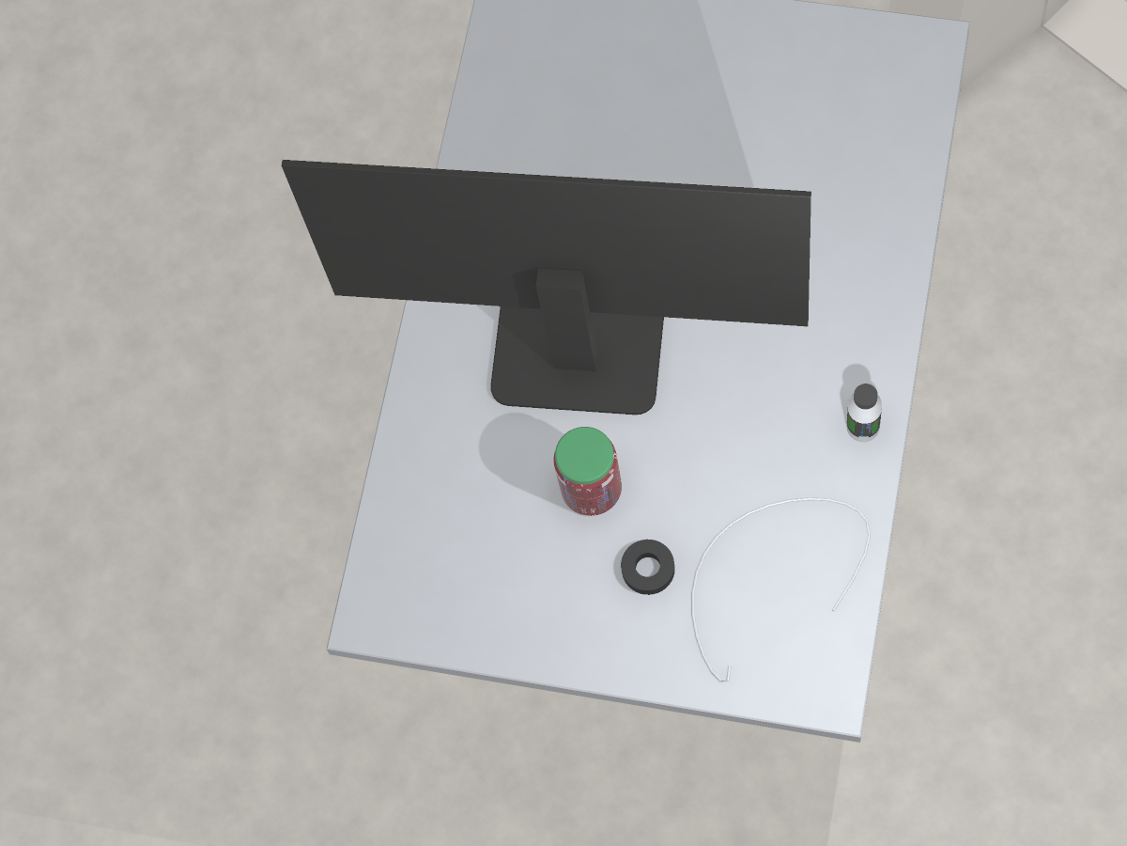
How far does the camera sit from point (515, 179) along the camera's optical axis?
9.544 ft

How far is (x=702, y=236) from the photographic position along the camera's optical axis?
3.000 metres

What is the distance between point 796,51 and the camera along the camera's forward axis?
11.568 feet

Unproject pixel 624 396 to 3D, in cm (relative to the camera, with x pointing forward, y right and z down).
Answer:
(335.6, 8.0, -3.5)

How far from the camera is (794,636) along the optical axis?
10.609 feet

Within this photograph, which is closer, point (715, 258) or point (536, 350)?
point (715, 258)

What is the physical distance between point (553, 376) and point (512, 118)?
0.393m

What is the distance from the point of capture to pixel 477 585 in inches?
129.60

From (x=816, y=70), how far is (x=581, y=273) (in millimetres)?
588

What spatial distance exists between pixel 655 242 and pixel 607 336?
1.225 feet

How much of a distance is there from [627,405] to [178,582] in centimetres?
114.7

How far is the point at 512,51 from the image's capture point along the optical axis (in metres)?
3.562

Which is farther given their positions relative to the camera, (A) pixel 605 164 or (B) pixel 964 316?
(B) pixel 964 316

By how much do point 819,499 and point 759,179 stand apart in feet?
1.532

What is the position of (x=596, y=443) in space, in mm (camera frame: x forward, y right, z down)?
(3205, 42, 25)

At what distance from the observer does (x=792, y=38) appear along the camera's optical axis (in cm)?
353.4

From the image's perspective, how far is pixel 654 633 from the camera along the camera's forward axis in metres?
3.250

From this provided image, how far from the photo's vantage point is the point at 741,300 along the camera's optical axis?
124.63 inches

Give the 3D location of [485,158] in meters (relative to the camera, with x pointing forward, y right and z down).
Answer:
(3.507, -0.108, -0.364)

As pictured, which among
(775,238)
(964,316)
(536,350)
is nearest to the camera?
(775,238)

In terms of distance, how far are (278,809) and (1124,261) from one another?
1661 millimetres

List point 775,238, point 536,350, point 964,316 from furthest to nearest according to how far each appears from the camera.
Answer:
point 964,316, point 536,350, point 775,238
